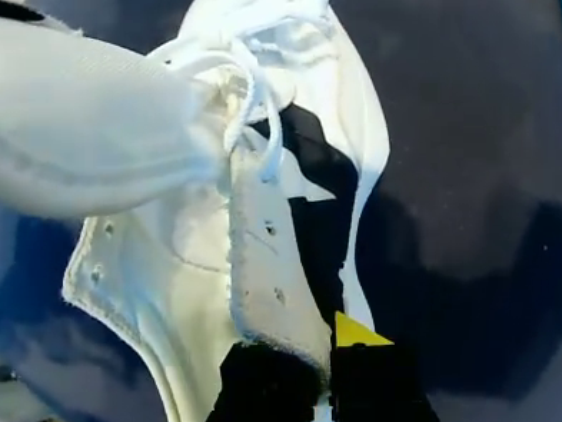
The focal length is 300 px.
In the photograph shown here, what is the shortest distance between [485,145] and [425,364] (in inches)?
7.29

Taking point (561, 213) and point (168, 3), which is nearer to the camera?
point (561, 213)

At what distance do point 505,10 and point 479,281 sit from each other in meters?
0.275

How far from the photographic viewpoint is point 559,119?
181mm

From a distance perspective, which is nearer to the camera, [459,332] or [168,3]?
[459,332]

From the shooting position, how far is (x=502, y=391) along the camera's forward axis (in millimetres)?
180

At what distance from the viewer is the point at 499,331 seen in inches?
7.34

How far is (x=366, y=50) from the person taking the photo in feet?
0.718

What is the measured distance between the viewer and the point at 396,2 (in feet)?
0.707

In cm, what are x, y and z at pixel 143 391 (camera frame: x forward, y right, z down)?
(24.3, -14.5, 18.0)

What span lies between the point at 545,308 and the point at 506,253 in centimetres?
7.3

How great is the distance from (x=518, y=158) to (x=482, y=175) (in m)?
0.042

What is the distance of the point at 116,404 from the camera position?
0.250 meters

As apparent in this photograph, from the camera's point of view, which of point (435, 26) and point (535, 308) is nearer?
point (535, 308)

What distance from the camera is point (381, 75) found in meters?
0.216

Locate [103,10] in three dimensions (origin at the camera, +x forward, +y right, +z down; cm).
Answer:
(28.4, -25.0, -25.9)

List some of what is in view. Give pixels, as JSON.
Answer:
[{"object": "laces", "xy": [275, 10]}, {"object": "tongue", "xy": [59, 123]}]

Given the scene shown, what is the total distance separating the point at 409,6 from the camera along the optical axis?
213mm
